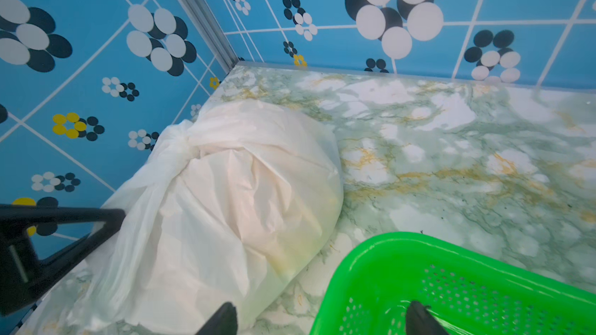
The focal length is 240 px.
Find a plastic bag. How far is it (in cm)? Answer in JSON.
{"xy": [230, 201], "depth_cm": 23.8}
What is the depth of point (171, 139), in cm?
27.1
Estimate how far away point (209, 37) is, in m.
0.617
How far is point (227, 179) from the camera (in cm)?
24.3
